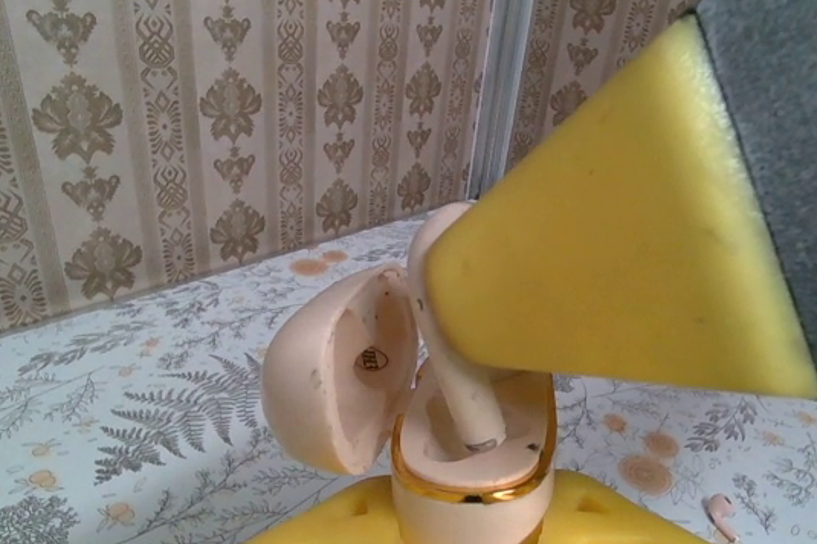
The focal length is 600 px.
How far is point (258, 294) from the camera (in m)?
0.593
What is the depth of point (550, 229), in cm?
6.0
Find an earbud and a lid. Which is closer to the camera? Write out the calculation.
Earbud: pixel (720, 505), depth ~ 42.0 cm
Lid: pixel (367, 326), depth ~ 9.8 cm
Compare the depths: 9.8 < 42.0
Answer: lid
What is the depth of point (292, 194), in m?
0.700
